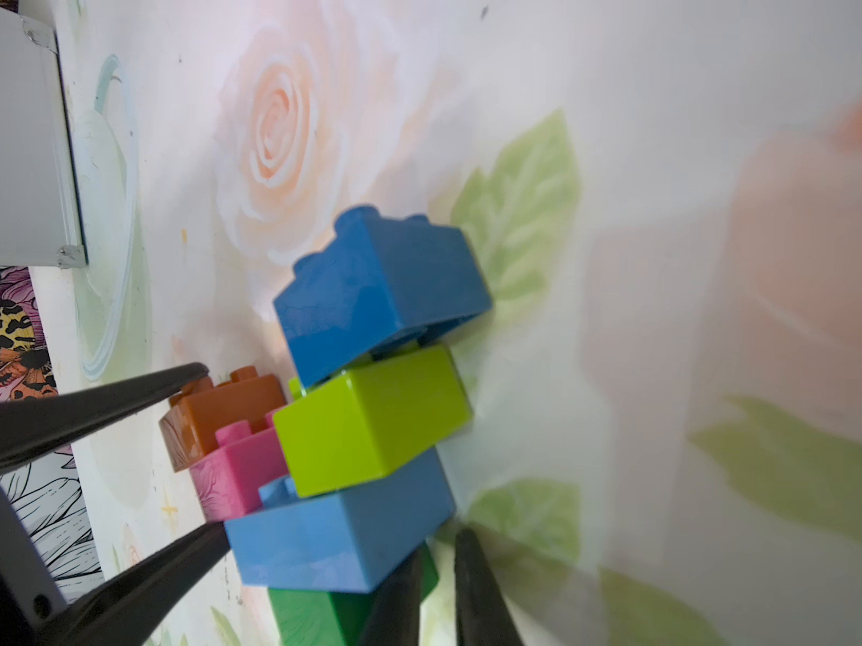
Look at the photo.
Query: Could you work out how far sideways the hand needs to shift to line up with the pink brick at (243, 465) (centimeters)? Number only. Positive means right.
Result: -6.1
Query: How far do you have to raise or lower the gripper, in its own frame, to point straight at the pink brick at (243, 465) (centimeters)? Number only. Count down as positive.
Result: -0.4
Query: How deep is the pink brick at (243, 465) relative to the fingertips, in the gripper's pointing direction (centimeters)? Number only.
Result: 2.2
